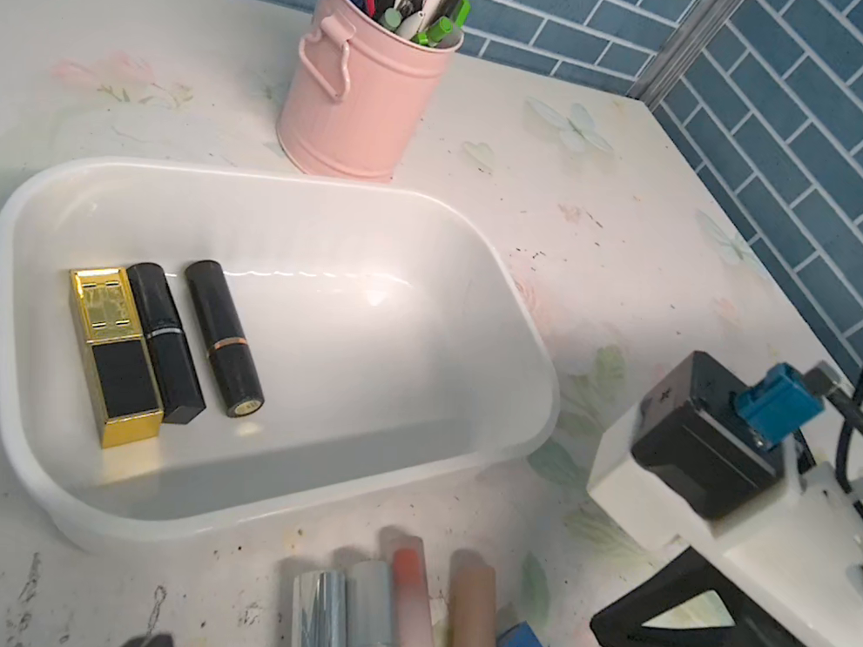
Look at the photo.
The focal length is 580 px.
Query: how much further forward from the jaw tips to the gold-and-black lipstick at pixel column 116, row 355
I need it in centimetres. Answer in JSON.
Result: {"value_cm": 15.6}
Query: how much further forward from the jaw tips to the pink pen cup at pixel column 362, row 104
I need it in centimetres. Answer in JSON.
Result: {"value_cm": 32.6}
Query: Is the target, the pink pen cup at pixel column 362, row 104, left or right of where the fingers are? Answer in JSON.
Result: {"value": "left"}
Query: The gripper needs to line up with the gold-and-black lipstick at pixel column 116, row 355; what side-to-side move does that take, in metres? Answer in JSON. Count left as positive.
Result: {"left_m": 0.144}
